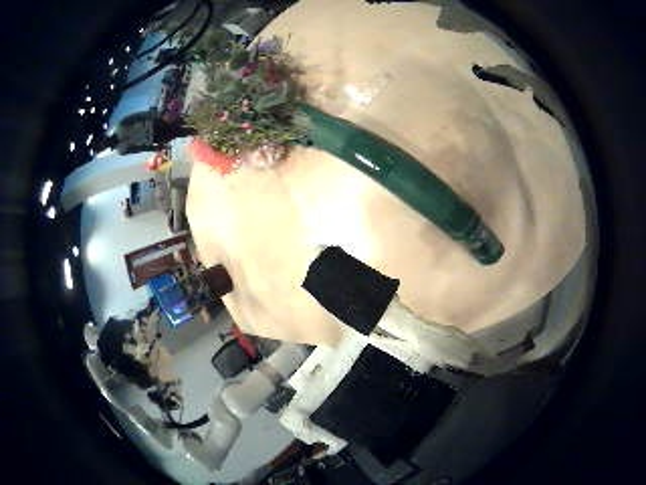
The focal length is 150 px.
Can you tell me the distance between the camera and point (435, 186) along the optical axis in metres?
0.103

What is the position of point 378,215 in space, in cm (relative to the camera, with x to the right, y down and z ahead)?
(7.3, -2.8, 17.3)

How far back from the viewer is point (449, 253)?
13.7cm

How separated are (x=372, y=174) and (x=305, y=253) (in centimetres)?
16.9

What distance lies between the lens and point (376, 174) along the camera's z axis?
0.123 meters

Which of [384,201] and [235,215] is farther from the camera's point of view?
[235,215]

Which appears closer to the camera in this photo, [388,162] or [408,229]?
[388,162]

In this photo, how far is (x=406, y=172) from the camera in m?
0.110

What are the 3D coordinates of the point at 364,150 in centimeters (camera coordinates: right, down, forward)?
(4.0, -7.6, 11.6)

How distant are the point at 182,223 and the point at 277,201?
13.121 ft

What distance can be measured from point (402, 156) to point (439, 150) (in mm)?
57

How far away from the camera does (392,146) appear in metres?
0.112

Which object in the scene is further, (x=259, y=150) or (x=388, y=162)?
(x=259, y=150)

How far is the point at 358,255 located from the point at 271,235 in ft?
0.572

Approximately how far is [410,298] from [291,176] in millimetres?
247

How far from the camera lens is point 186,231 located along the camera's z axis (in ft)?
10.538

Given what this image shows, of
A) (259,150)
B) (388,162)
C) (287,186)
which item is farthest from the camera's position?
(287,186)

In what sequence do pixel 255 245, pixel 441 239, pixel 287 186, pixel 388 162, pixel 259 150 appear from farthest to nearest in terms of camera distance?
pixel 255 245 > pixel 287 186 > pixel 259 150 > pixel 441 239 > pixel 388 162

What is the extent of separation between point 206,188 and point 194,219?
27.6 cm

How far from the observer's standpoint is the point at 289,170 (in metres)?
0.226

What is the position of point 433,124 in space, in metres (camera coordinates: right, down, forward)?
(0.121, -0.120, 0.108)

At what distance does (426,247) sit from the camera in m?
0.151

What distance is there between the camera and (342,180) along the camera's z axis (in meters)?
0.186
